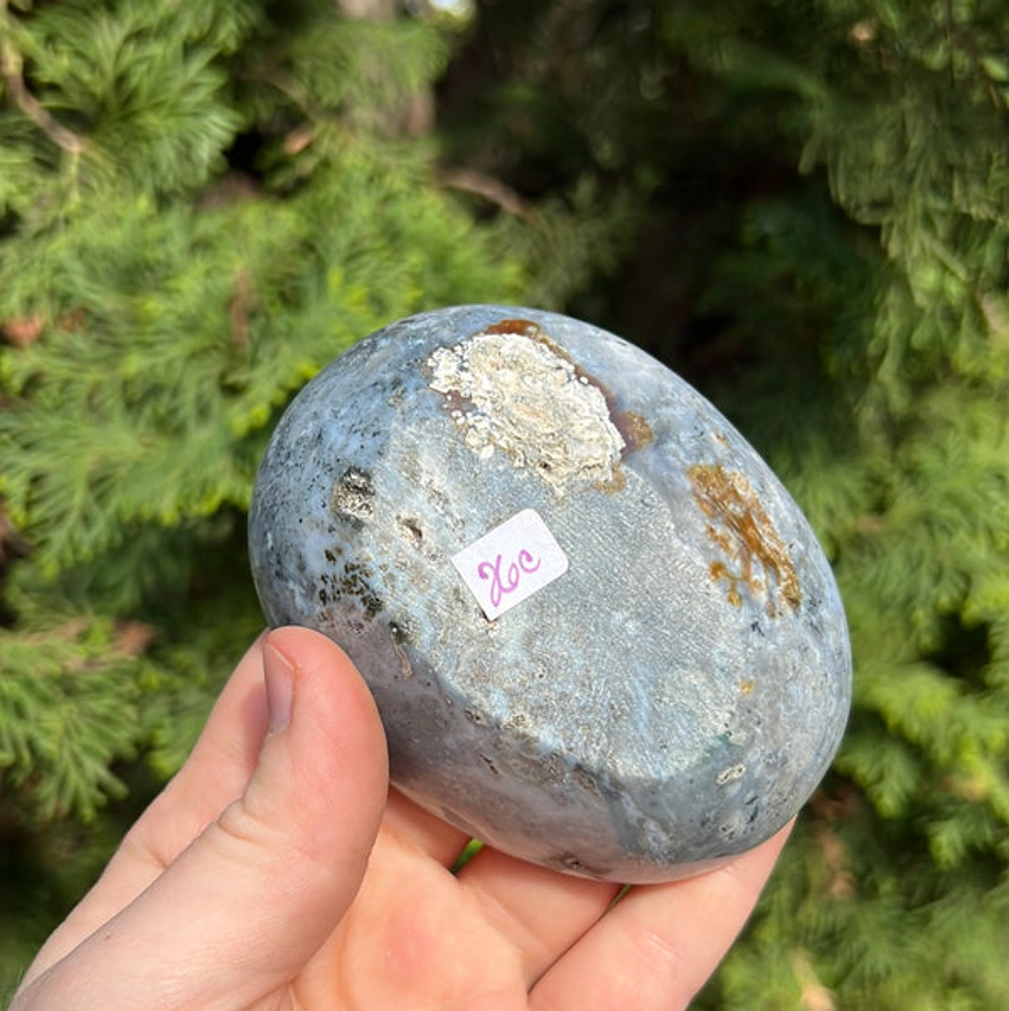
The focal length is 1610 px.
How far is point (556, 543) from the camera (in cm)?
24.9
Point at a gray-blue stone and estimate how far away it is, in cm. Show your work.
Position in the image: (593, 649)
Opposite edges: (325, 371), (795, 811)
Span in the image = √((795 - 325)² + (811 - 371)²) = 644 px
Physical span ≈ 10.0 cm
Depth = focal length × physical span / span in the image = 1610 × 10.0 / 644 = 25.0 cm
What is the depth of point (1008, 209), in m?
0.328
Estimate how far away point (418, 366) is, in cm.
25.7
